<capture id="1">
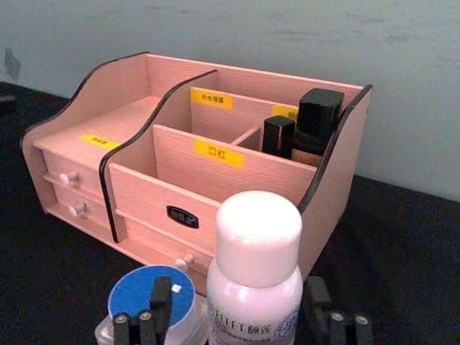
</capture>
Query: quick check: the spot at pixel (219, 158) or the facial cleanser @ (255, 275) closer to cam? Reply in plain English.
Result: That would be the facial cleanser @ (255, 275).
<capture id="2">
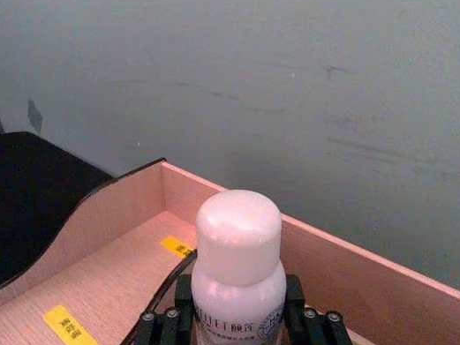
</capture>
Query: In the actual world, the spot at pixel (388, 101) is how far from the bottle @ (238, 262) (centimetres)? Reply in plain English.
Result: About 20.2cm, straight-line.
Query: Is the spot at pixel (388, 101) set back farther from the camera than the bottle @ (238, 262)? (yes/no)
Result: yes
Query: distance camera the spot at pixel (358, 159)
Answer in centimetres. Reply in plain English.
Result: It's roughly 30.0cm from the lens.
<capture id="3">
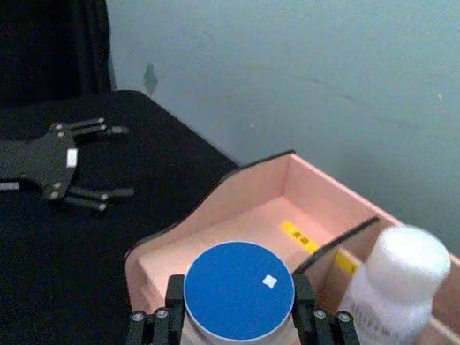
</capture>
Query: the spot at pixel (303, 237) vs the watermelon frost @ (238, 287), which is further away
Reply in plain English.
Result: The spot at pixel (303, 237), I'd say.
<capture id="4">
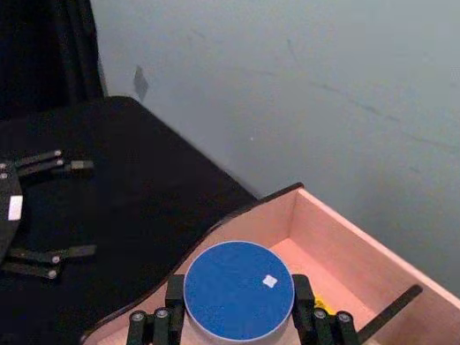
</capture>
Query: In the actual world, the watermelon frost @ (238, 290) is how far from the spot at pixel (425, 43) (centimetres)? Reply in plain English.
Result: Close to 22.4cm.
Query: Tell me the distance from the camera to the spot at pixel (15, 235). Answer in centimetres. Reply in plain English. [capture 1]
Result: 34.4cm or so.
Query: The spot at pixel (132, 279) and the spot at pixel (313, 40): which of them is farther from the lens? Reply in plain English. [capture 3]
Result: I think the spot at pixel (313, 40).
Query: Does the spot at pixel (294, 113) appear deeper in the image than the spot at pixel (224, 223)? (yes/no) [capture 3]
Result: yes
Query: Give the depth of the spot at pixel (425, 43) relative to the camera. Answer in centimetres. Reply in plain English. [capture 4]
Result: Roughly 25.2cm from the viewpoint.
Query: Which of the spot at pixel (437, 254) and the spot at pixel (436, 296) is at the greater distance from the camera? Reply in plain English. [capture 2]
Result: The spot at pixel (437, 254) is the farther one.
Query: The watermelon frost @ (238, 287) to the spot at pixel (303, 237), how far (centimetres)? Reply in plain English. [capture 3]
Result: Looks like 20.0cm.
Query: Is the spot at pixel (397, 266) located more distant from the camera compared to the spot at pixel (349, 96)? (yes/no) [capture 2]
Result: no
